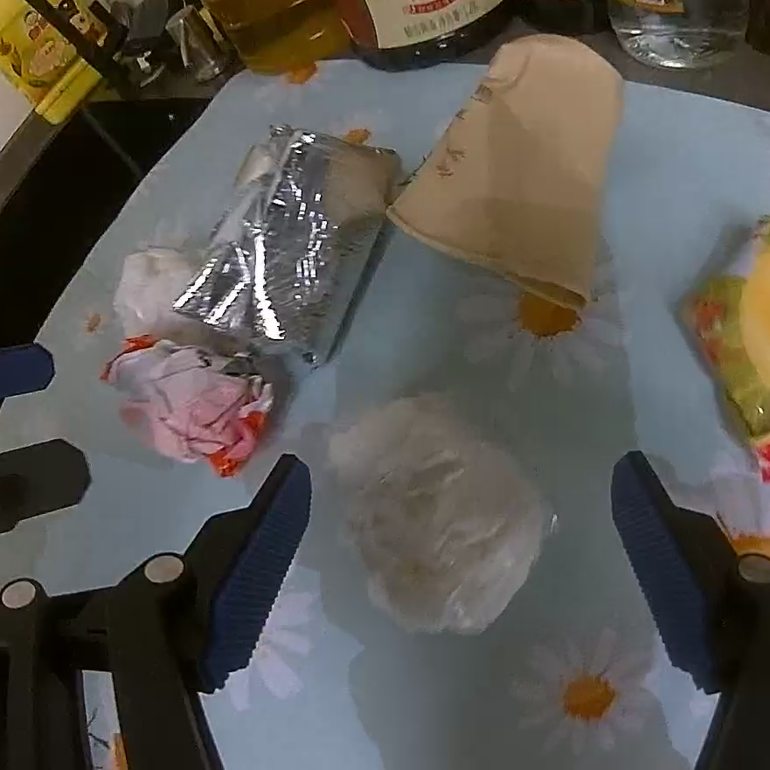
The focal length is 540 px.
Prompt: At what distance from the camera does the daisy-print cloth at (532,750) appear, in inches? A rough figure will do.
Response: Its depth is about 4 inches.

Prompt: At what distance from the camera does the foil packet at (294,237) appear, in inches? A rough figure will do.
Response: Its depth is about 6 inches.

Prompt: What's the physical length of the foil packet at (294,237), in inches? A rough figure will do.
Response: Roughly 3 inches at its longest.

